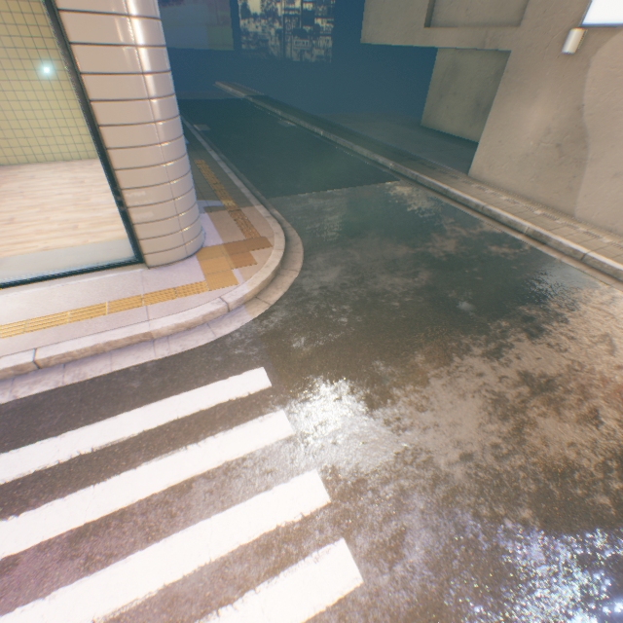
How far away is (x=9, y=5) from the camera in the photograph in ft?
25.3

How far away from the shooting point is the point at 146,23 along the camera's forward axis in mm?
3939

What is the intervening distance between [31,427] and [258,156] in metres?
11.5

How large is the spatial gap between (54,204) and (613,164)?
13.3 metres

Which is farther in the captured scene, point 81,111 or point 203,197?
point 81,111

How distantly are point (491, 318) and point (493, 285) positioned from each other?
109 cm

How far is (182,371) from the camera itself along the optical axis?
13.7 ft

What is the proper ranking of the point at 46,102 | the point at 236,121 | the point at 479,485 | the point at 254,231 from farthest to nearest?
the point at 236,121 > the point at 46,102 > the point at 254,231 > the point at 479,485

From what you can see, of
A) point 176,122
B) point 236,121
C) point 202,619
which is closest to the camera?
point 202,619

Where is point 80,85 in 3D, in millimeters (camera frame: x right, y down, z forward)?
(-2983, -2920, 4020)

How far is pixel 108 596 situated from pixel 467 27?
14643 mm

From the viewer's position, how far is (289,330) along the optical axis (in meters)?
4.87

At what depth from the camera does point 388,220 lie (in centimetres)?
814

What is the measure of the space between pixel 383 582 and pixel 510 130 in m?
11.1

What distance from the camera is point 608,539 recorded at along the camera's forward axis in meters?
2.92

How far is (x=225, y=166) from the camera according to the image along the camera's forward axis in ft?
33.8

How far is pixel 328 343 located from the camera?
4699 millimetres

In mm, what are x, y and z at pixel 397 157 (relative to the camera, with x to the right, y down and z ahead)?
(3360, -6017, 12148)

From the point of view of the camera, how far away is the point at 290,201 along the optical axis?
28.9 ft

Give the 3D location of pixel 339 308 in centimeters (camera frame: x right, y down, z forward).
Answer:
(48, -6, 534)

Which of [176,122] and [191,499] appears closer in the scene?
[191,499]

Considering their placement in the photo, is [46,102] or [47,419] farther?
[46,102]

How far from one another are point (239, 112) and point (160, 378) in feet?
67.1
